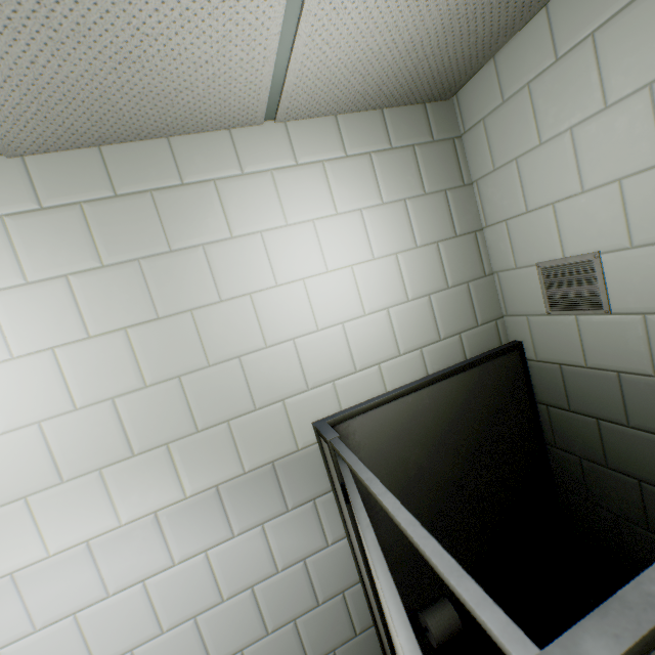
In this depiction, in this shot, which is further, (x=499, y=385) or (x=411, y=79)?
(x=499, y=385)

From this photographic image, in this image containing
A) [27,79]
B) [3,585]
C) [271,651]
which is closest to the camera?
[27,79]

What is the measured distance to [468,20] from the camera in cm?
116

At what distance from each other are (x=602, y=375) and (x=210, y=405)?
1.71 metres

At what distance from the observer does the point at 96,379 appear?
1271mm

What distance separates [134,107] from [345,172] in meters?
0.86

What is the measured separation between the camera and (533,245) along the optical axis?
5.07 ft

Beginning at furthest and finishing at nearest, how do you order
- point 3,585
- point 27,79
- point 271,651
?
point 271,651
point 3,585
point 27,79

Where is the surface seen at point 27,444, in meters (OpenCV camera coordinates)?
(-1.11, 0.43, 1.21)

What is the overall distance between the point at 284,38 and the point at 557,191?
3.94ft

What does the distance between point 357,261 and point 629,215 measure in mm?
1024

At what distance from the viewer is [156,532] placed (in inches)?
52.9

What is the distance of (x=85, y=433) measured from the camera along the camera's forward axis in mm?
1264

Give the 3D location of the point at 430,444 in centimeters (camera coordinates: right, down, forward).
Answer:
(50, 57, 160)

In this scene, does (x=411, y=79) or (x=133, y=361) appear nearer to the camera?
(x=133, y=361)

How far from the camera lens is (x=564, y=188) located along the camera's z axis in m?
1.35

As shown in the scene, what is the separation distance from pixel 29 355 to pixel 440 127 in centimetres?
209

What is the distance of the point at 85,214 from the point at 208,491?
1216mm

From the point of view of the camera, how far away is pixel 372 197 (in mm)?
1595

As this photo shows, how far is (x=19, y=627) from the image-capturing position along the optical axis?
1.22 metres

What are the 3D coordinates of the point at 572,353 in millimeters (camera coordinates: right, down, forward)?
(1144, 122, 1528)

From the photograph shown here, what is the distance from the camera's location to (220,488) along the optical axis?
1415 millimetres
